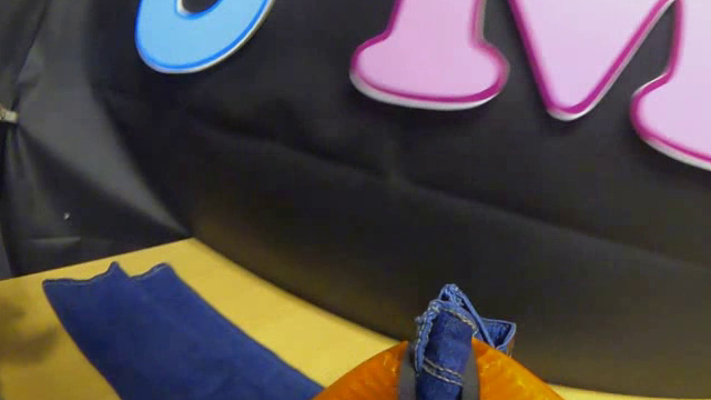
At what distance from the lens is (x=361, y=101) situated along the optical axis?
304 millimetres

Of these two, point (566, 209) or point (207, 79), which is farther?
point (207, 79)

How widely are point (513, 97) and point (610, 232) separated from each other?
158 millimetres

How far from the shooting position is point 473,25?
230 millimetres

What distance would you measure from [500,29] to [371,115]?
0.451 feet

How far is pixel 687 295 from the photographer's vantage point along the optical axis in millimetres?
226

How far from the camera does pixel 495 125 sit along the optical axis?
0.26 m

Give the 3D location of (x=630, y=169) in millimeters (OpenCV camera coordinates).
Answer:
(212, -26, 217)

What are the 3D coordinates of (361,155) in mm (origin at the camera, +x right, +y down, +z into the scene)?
(4, -47, 331)

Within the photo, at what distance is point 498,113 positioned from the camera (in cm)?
25.2

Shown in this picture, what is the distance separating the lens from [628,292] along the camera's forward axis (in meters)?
0.26

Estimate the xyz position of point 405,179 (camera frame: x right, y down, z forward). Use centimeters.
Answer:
(4.5, -2.1, 32.3)

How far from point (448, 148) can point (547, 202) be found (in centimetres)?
9.9

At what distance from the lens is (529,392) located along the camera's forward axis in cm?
7.7

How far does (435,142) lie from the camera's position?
11.38 inches

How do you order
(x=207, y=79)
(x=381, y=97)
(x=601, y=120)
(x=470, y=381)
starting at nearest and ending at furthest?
1. (x=470, y=381)
2. (x=601, y=120)
3. (x=381, y=97)
4. (x=207, y=79)

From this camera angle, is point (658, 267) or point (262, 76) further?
point (262, 76)

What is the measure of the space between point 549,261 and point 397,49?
0.826 ft

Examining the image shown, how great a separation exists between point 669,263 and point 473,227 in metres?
0.20

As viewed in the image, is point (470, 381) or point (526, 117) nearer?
point (470, 381)

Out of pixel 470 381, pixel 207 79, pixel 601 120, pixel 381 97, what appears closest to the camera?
pixel 470 381

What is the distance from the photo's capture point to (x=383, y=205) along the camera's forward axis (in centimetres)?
34.5

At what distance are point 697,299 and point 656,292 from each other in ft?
0.18
